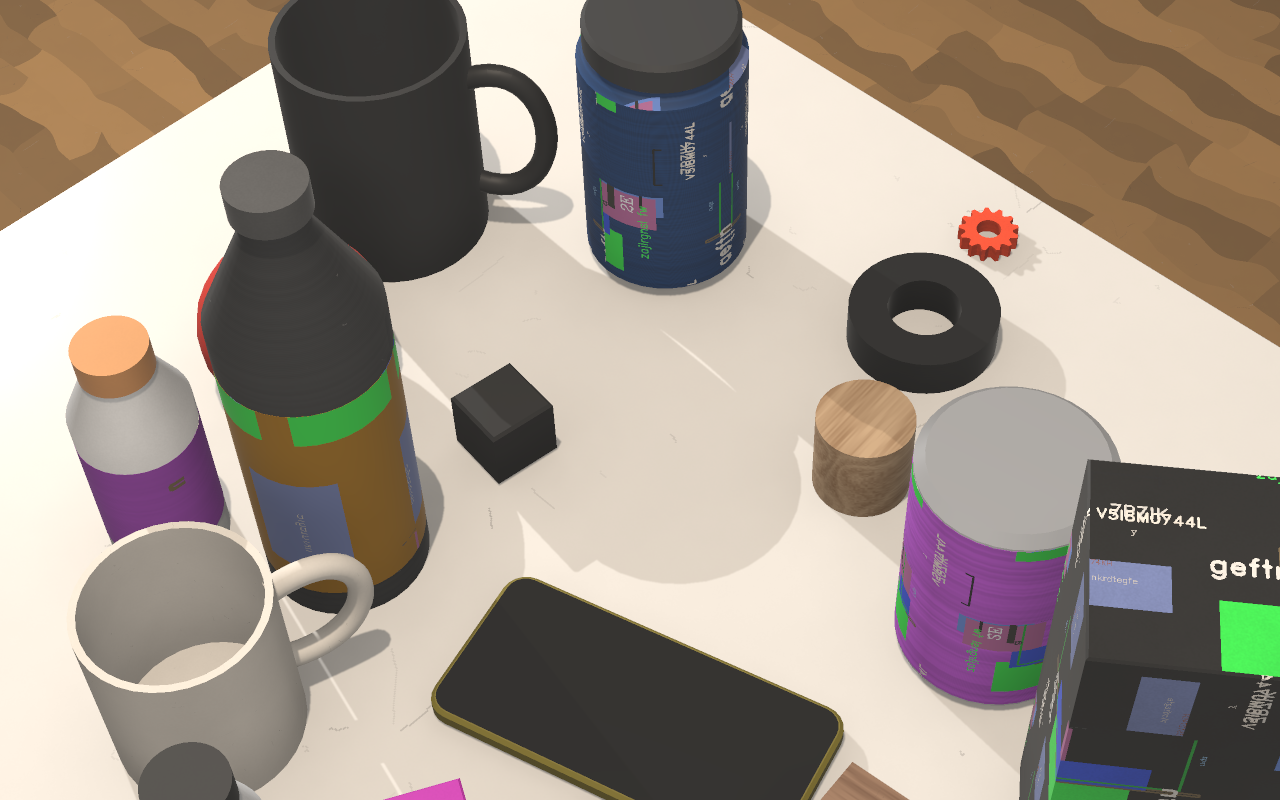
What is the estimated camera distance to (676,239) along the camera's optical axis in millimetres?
921

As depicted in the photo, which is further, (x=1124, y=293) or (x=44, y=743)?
(x=1124, y=293)

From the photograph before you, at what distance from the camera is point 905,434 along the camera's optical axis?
2.772 ft

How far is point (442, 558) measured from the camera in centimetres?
86.1

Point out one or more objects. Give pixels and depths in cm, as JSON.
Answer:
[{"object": "can", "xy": [991, 538], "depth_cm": 72.8}, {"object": "cube", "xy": [504, 423], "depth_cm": 86.6}]

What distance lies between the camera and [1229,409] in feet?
2.950

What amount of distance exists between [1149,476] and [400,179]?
39.3cm

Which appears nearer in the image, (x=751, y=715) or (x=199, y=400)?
(x=751, y=715)

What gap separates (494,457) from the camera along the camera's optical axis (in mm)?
870

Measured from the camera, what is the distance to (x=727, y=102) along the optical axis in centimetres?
87.4

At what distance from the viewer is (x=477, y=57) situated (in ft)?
3.467

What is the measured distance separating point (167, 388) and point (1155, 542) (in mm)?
378

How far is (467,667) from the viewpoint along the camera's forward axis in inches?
32.18

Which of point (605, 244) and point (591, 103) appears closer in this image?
point (591, 103)

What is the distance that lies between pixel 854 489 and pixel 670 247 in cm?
14.5

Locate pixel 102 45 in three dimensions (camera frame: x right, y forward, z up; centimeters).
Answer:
(-55.9, 219.0, 36.9)

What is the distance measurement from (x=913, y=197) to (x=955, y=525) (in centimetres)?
28.9

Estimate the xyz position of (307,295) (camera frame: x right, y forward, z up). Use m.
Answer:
(-0.114, 0.722, 0.036)
